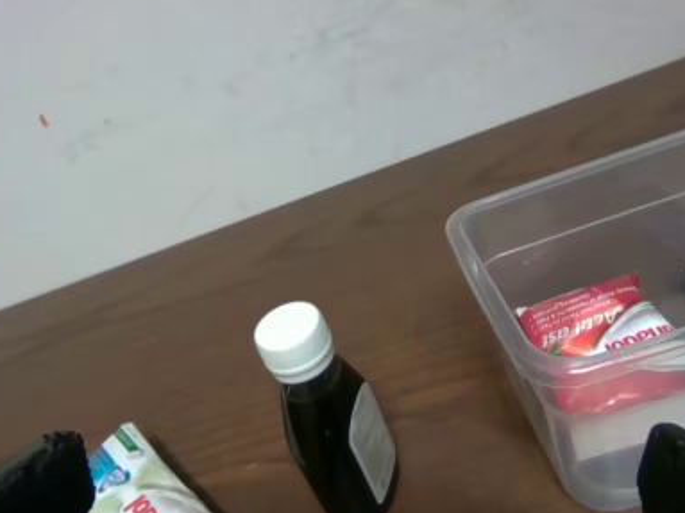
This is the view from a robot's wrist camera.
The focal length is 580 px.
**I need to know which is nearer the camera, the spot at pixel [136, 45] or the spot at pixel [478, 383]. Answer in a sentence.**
The spot at pixel [478, 383] is closer.

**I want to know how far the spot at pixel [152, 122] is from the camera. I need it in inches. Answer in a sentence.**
That's 22.3 inches.

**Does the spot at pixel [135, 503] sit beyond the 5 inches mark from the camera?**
Yes

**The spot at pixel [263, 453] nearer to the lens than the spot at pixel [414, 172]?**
Yes

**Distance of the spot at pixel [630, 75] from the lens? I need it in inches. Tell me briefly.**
23.8 inches or so.

